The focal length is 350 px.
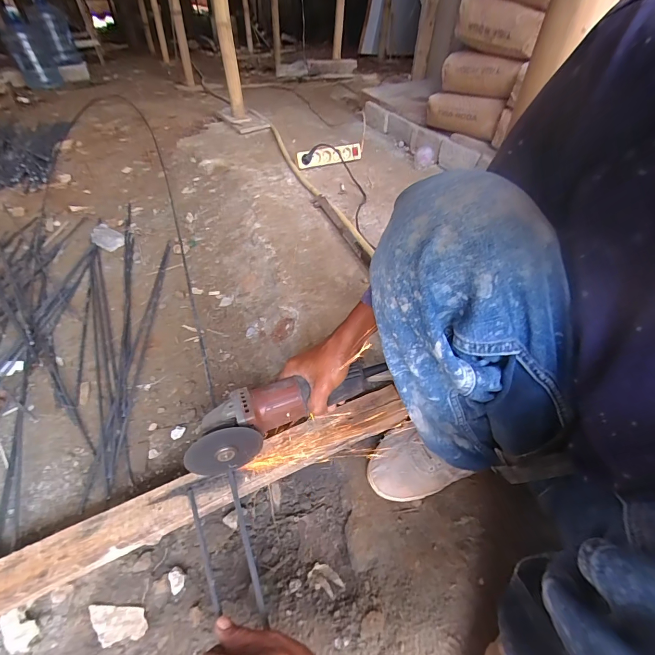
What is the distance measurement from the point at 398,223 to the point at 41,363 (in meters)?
0.831

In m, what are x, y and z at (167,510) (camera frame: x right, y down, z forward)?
(-0.217, 0.248, 0.479)

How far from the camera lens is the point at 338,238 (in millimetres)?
1003

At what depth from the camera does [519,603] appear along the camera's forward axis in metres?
0.331

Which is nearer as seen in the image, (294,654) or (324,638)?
(294,654)

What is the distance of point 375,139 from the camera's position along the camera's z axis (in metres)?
1.551

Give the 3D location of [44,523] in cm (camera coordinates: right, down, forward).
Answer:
(-43.0, 29.9, 53.7)

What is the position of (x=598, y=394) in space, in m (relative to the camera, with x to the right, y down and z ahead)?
(0.199, 0.049, 0.260)

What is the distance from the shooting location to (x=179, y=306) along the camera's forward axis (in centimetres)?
89.0

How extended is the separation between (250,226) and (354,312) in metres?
0.639

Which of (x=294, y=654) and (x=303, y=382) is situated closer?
(x=294, y=654)

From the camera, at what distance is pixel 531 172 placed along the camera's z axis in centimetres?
28.5

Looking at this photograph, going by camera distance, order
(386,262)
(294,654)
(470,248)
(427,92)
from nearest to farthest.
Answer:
(470,248), (386,262), (294,654), (427,92)

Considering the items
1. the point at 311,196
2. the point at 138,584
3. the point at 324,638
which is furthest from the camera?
the point at 311,196

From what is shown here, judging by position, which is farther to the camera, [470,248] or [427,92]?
[427,92]

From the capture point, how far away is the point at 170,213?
1187 mm

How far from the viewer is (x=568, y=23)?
14.21 inches

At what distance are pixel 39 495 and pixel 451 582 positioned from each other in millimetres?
639

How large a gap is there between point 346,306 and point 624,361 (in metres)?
0.585

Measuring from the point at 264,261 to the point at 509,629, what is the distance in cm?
81.1

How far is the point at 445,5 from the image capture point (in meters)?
1.648

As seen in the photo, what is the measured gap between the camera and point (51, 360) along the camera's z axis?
29.64 inches

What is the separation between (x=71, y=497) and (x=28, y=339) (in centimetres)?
39.8
